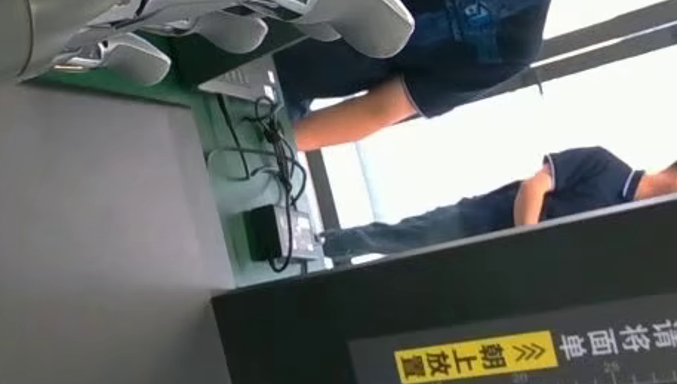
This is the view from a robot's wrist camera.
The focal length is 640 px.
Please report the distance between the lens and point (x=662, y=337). 38.5 centimetres
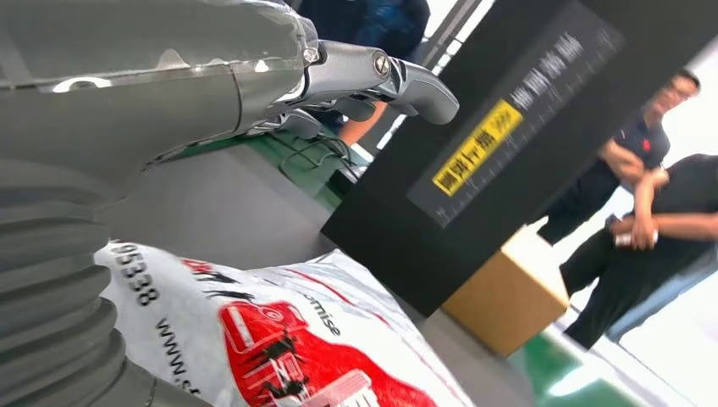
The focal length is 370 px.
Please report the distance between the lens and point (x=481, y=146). 32.7 centimetres
